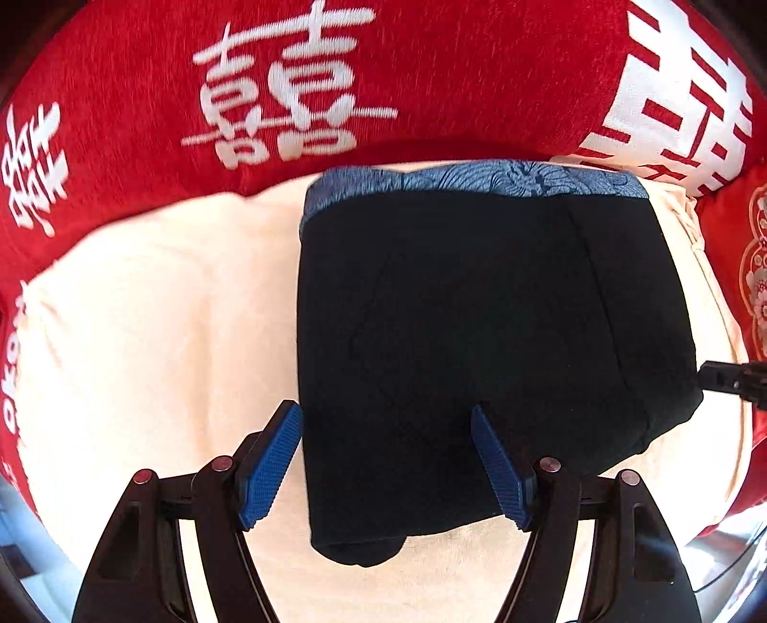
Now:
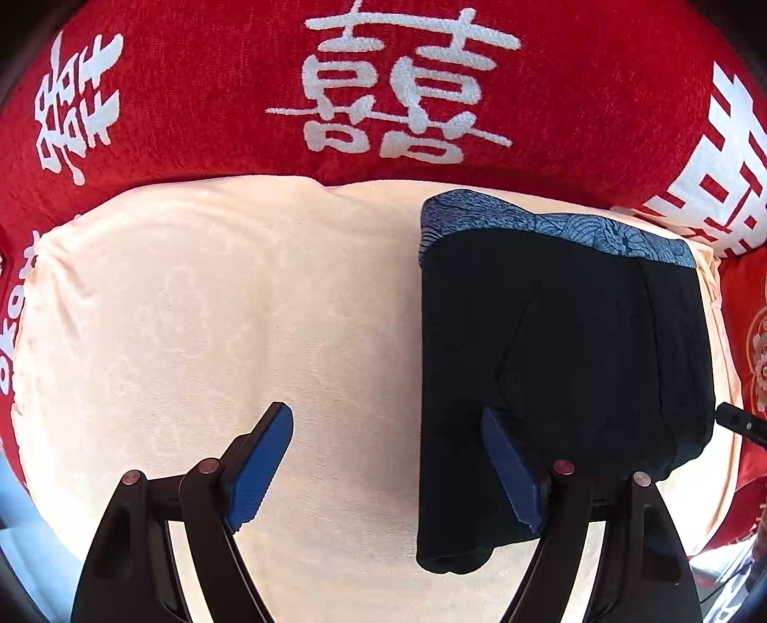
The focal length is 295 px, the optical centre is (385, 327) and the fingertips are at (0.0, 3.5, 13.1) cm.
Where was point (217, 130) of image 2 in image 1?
[145, 168]
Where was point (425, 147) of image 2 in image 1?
[317, 140]
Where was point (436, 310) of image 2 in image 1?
[305, 291]
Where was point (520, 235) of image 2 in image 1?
[384, 196]
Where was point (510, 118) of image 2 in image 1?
[389, 88]
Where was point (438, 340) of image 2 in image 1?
[307, 320]
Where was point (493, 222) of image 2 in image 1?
[352, 191]
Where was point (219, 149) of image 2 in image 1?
[152, 184]
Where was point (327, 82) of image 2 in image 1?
[220, 105]
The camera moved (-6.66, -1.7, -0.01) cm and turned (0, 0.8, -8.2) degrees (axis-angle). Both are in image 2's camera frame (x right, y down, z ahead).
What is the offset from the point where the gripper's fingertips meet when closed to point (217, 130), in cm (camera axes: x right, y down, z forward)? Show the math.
Match in image 1: (145, 168)
Lens distortion: too large to triangulate
Depth ≈ 18.6 cm
Right of the camera ≈ -14.9 cm
Down from the camera ≈ -17.5 cm
Offset = (right, down, depth) - fingertips = (-14.9, -17.5, 18.6) - (0.0, 3.5, 13.1) = (-14.9, -21.0, 5.5) cm
Would the fingertips close on that exact spot? no
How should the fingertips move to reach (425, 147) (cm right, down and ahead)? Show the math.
Match in image 1: (317, 140)
Lens distortion: too large to triangulate
Depth ≈ 20.0 cm
Right of the camera ≈ 3.1 cm
Down from the camera ≈ -14.1 cm
Offset = (right, down, depth) - fingertips = (3.1, -14.1, 20.0) - (0.0, 3.5, 13.1) = (3.1, -17.6, 6.9) cm
Would the fingertips close on that exact spot? no
